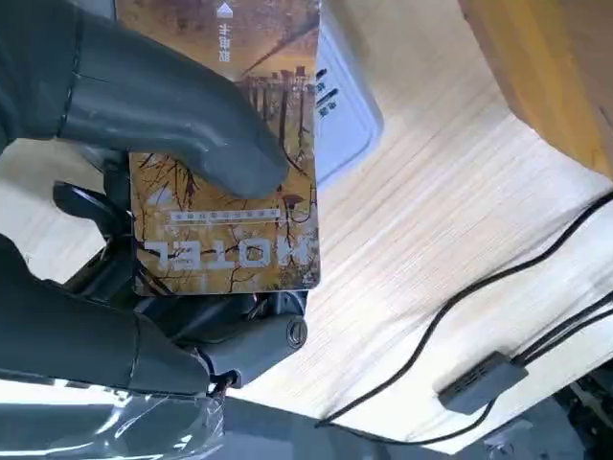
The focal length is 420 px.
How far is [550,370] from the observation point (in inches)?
19.72

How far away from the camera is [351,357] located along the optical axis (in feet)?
1.067

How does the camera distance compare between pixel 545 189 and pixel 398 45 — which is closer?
pixel 398 45

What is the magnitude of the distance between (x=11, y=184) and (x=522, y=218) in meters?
0.298

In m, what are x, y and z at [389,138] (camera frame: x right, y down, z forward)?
(0.039, -0.044, 0.204)

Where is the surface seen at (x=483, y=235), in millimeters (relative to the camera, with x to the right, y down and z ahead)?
(117, 4, 286)

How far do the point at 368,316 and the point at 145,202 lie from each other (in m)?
0.214

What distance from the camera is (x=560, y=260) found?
0.350 metres

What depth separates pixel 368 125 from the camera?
18.5 cm

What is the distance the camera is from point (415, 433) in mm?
497

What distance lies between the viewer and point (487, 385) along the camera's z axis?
0.430m

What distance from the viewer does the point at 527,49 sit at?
15.7 cm

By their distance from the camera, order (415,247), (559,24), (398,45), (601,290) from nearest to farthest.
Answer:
(559,24) → (398,45) → (415,247) → (601,290)

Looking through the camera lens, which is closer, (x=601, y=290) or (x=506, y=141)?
(x=506, y=141)

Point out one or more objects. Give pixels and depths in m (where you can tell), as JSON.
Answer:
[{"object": "brown hotel card", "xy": [229, 240]}, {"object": "sensor", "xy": [343, 105], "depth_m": 0.174}]

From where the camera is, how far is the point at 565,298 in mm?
403

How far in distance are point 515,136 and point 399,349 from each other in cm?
18.9

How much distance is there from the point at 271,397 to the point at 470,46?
26.6 cm
